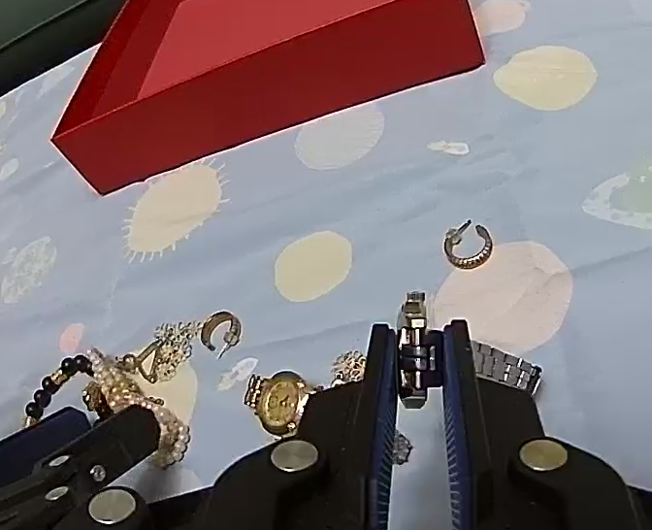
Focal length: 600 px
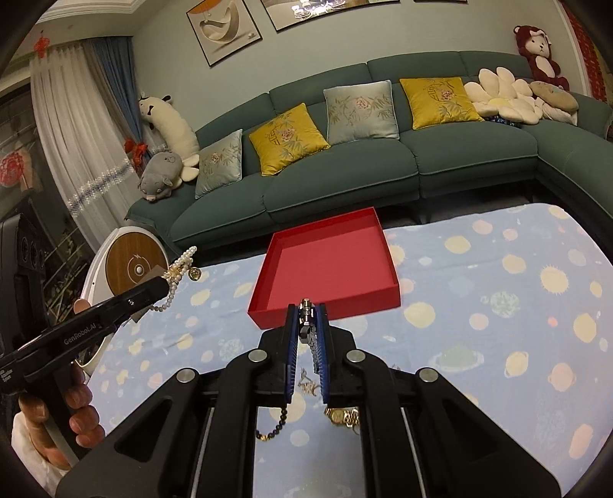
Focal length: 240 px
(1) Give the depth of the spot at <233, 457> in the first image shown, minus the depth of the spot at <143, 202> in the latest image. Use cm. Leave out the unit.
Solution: -106.2
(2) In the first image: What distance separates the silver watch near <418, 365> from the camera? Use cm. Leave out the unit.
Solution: 12.1
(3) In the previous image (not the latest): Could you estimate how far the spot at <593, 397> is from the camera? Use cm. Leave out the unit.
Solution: 16.3
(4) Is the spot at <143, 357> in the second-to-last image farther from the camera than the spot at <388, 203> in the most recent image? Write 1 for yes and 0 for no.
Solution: 0
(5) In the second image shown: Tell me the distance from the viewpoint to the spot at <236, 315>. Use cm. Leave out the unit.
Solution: 44.3
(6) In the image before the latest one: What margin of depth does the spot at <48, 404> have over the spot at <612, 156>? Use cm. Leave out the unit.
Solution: 5.4
